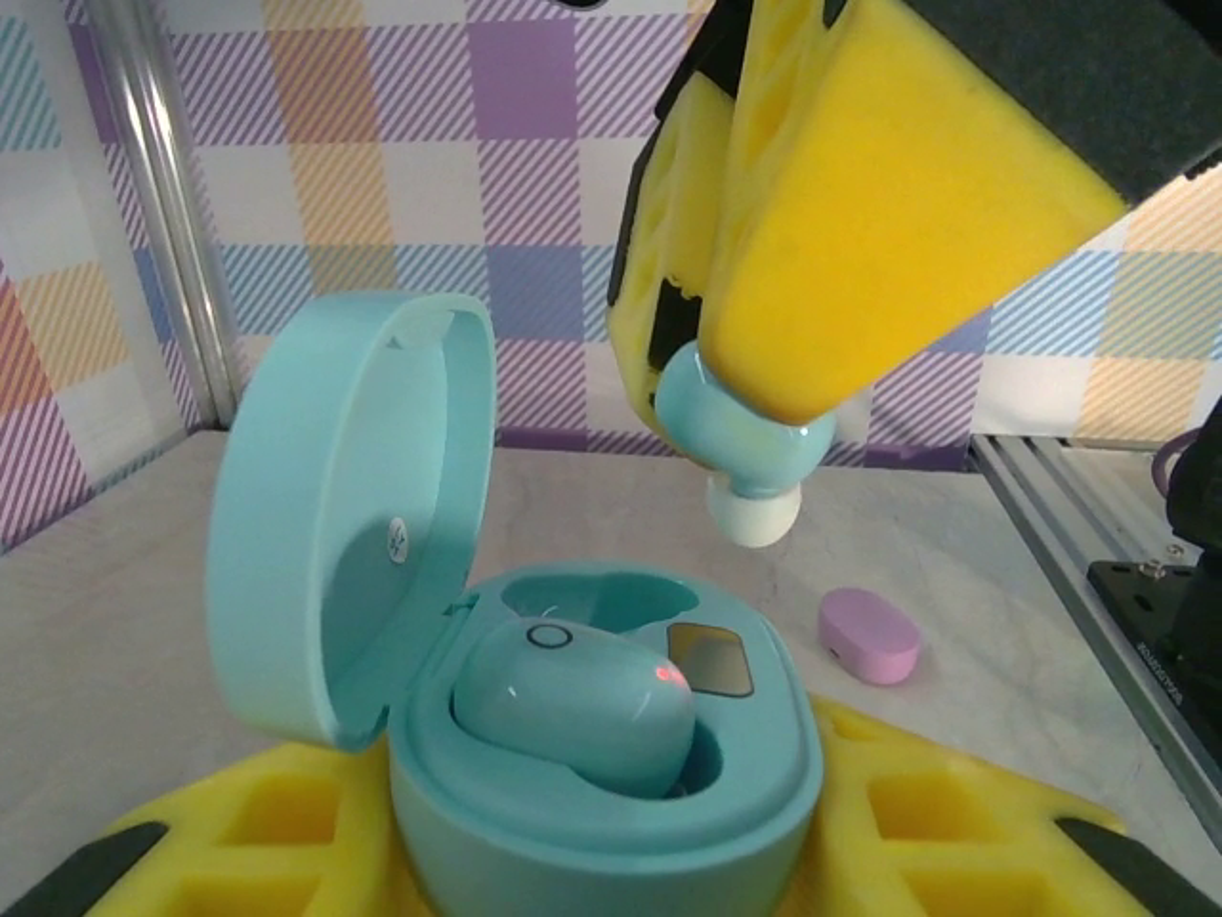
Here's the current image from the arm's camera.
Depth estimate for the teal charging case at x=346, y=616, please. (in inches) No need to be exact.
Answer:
Approximately 3 inches.
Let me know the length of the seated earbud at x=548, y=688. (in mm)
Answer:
20 millimeters, roughly.
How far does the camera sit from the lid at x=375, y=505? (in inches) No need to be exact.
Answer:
Roughly 3 inches.
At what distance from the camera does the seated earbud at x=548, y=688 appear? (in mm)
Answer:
61 millimeters or so.
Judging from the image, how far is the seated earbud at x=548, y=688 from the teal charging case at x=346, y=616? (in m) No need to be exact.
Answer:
roughly 0.02 meters
